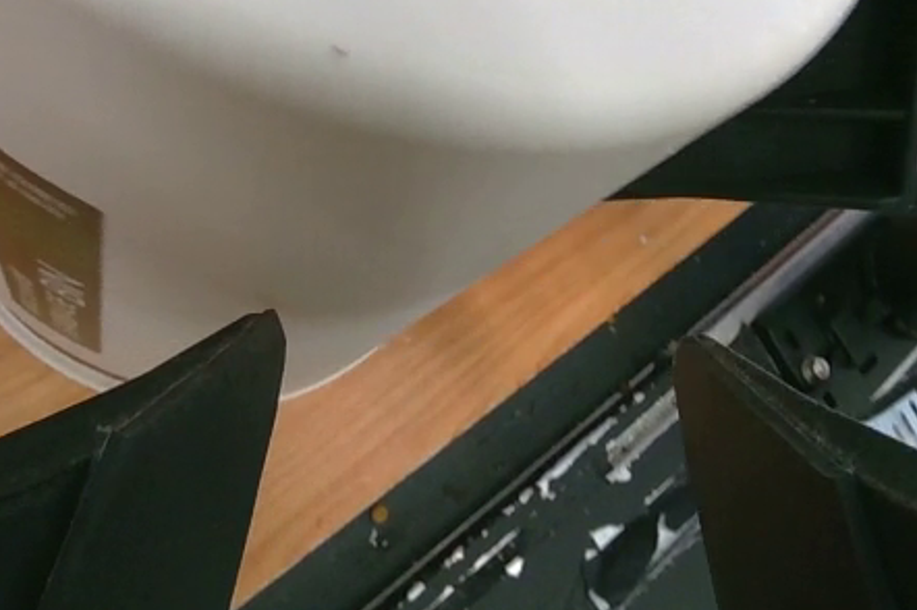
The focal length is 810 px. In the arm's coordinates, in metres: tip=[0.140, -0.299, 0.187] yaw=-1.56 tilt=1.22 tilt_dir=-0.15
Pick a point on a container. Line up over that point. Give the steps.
Container: pixel (295, 25)
Spot straight below the gripper: (293, 426)
Error right in the picture ≈ -0.049 m
Error up in the picture ≈ 0.014 m
Picture right, in the arm's axes = (cos(yaw), sin(yaw)) = (cos(-1.56), sin(-1.56)) = (0.011, -1.000)
Picture up, in the arm's axes = (-sin(yaw), cos(yaw)) = (1.000, 0.011)
Move = error right · picture right + error up · picture up = -0.049 · (0.011, -1.000) + 0.014 · (1.000, 0.011) = (0.013, 0.049) m
Target = tip + move = (0.140, -0.299) + (0.013, 0.049) = (0.153, -0.250) m
Distance to move = √(0.013² + 0.049²) = 0.051 m
Lined up before moving (within 0.02 m)? 0.051 ≥ 0.02, so no
